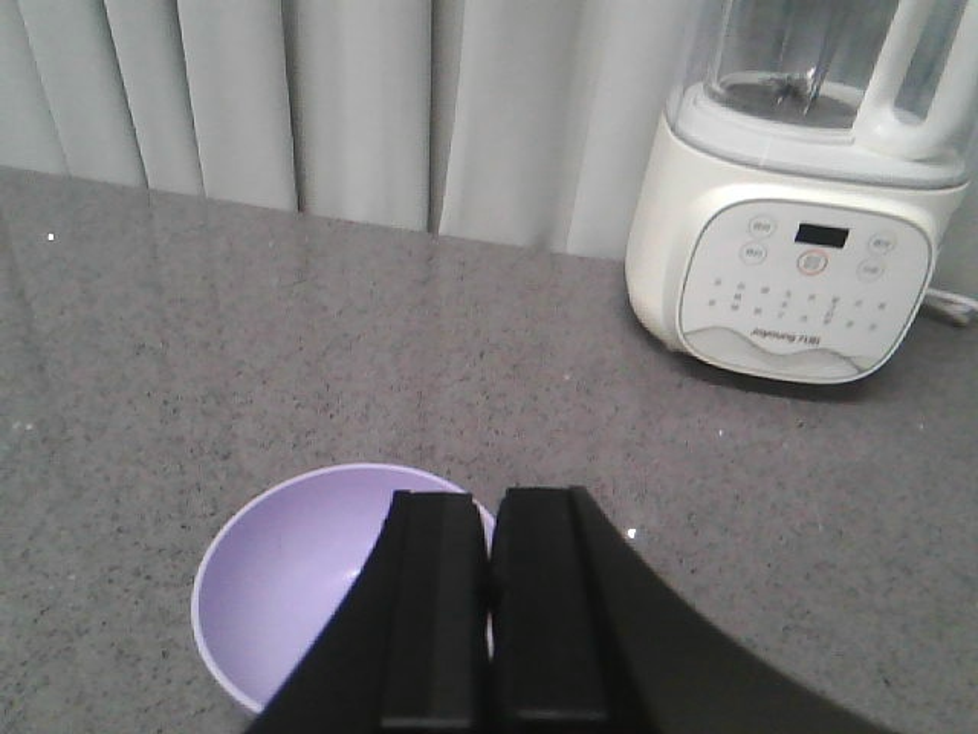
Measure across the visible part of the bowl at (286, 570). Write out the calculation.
Real span ≈ 12.1 cm
Endpoints: (203, 660), (384, 465)
Span in the image = sqrt((384 - 203)^2 + (660 - 465)^2) = 266 px
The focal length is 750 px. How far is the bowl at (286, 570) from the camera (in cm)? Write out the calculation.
Depth = focal length * real span / span in the image = 750 * 12.1 / 266 = 34.1 cm
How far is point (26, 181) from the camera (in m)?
0.753
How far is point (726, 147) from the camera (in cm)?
48.9
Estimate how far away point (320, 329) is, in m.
0.580
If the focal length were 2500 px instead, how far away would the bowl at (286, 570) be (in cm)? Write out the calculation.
Depth = focal length * real span / span in the image = 2500 * 12.1 / 266 = 113.7 cm
